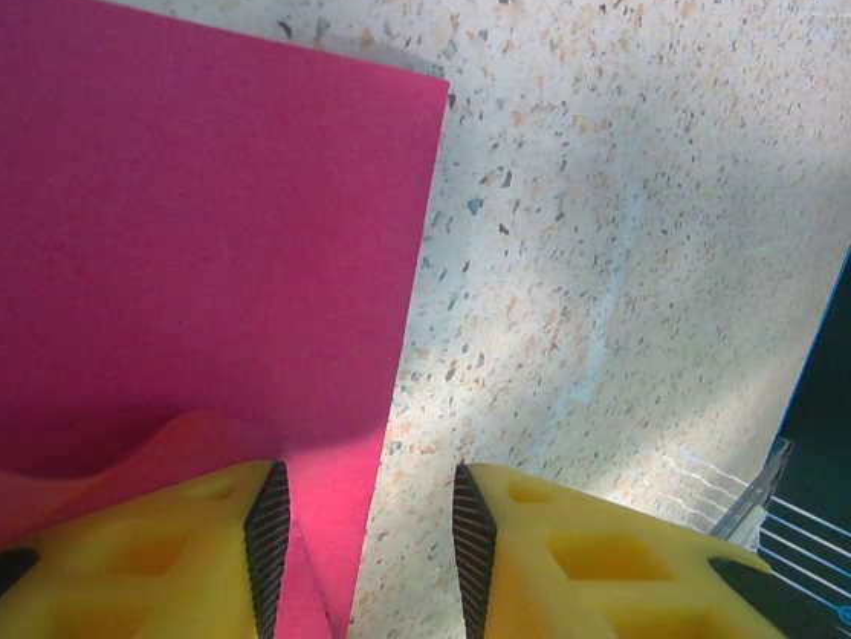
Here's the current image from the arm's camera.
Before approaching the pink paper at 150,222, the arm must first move 2.5 cm to the left and 4.8 cm up.
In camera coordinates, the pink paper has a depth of 6.6 cm.
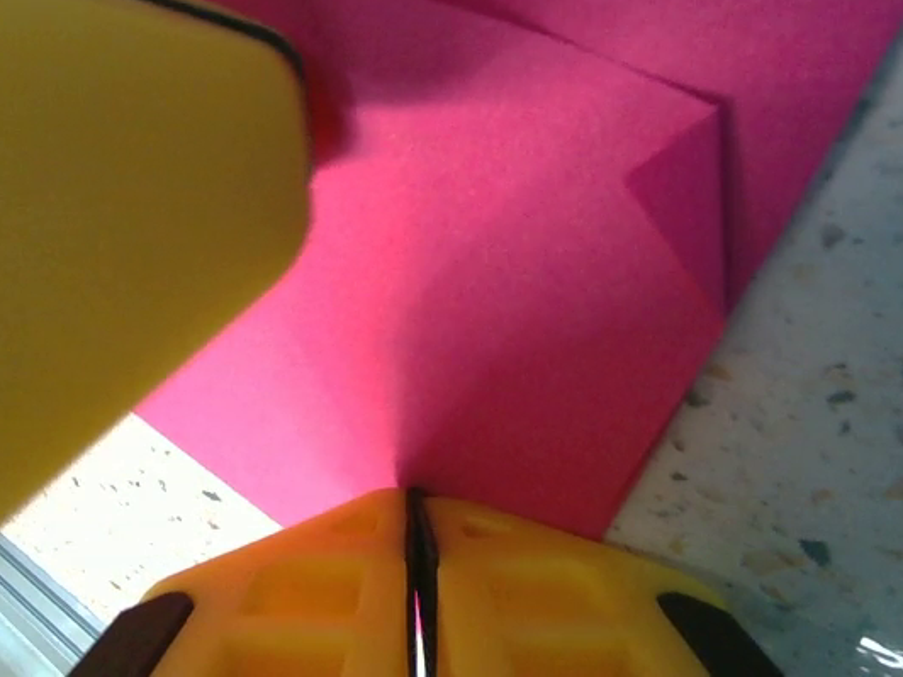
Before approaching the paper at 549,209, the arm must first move 1.1 cm to the right and 5.1 cm up.
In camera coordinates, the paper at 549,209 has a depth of 6.1 cm.
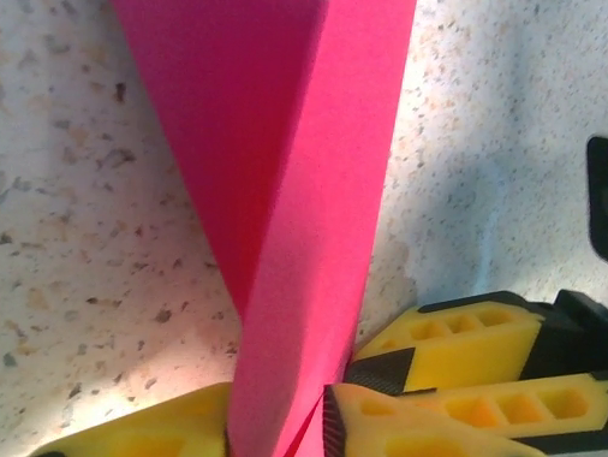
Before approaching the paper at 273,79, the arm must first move 0.3 cm to the left and 5.8 cm up.
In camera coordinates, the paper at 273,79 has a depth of 9.2 cm.
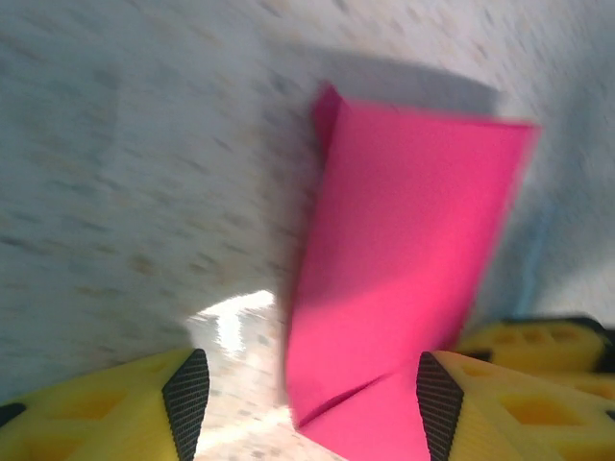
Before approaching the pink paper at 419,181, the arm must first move 3.3 cm to the right and 3.3 cm up.
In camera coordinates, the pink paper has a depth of 11.7 cm.
